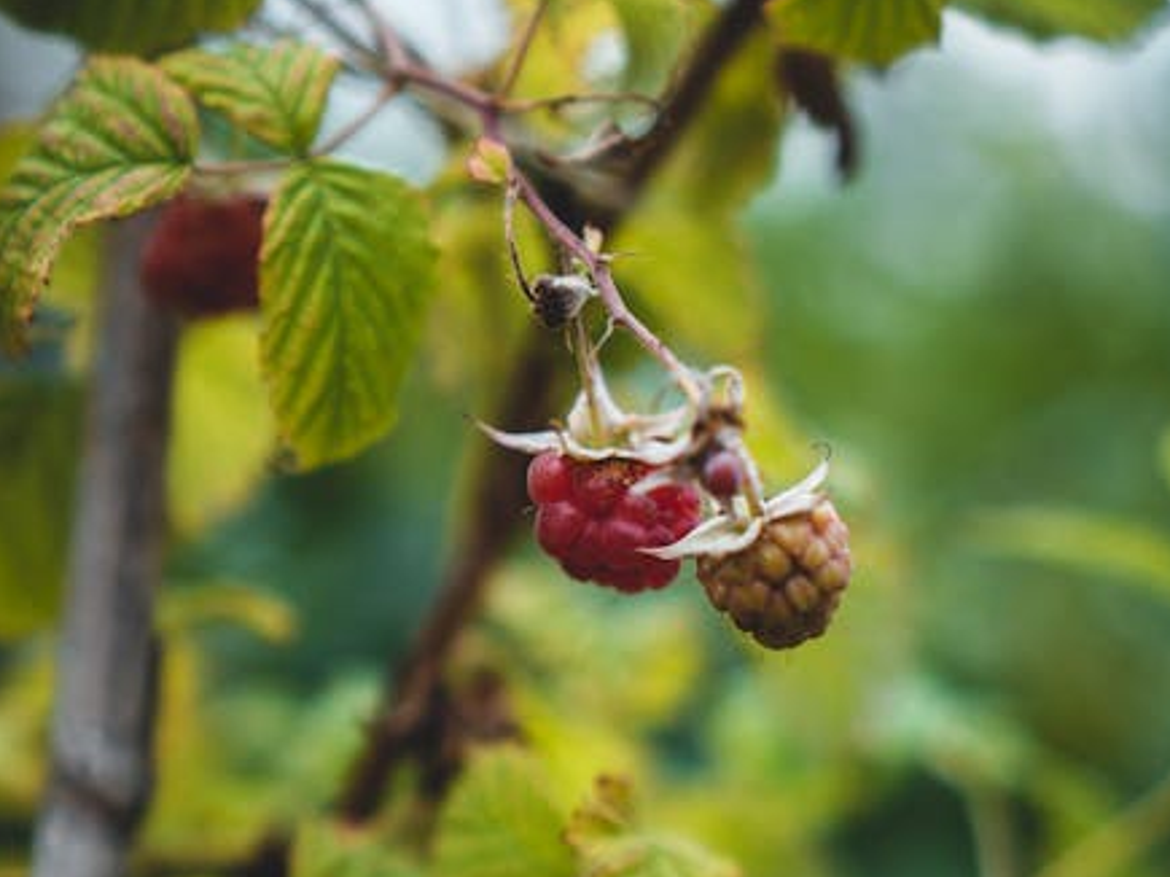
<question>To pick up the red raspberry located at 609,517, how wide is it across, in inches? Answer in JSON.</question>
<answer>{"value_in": 0.7}</answer>
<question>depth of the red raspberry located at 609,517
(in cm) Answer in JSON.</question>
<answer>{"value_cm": 32.6}</answer>
